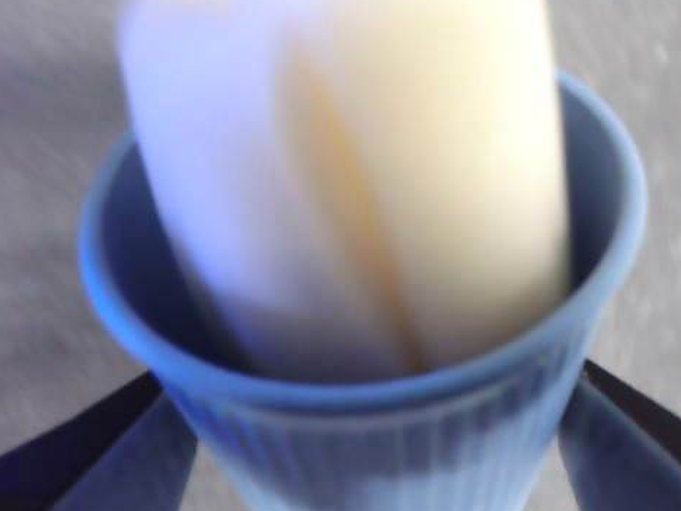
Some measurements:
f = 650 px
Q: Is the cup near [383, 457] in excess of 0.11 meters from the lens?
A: no
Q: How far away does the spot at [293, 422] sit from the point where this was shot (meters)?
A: 0.077
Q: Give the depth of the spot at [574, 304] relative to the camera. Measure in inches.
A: 3.2
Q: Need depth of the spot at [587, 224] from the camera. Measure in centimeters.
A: 11.5
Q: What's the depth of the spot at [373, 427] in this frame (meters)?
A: 0.077
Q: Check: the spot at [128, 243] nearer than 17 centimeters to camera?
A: yes
